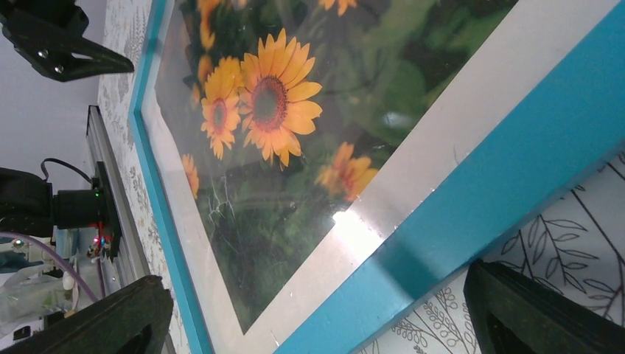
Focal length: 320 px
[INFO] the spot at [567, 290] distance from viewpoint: 8.2 cm
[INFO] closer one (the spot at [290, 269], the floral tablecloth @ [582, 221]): The floral tablecloth @ [582, 221]
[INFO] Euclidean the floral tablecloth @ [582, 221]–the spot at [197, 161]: 24.4 cm
